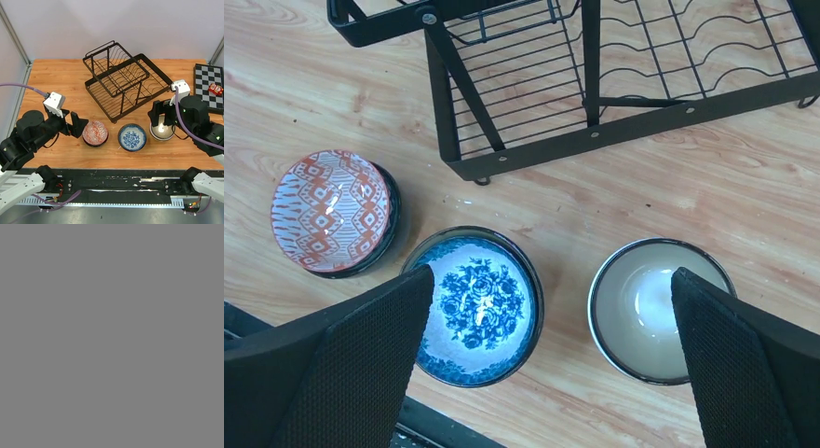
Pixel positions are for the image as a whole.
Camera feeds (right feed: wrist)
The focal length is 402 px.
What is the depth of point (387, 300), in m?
0.113
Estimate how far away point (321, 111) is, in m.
0.517
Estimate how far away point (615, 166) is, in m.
0.448
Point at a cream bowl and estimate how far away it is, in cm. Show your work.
Position in the image: (645, 313)
Edge pixels: (621, 370), (687, 243)
Size in pixels = √((687 - 621)² + (370 - 243)²) = 143 px
Actual size ≈ 11.4 cm
Depth = focal length · actual size / size in pixels = 402 · 11.4 / 143 = 32.0 cm
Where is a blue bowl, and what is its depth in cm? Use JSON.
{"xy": [477, 302], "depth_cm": 37.1}
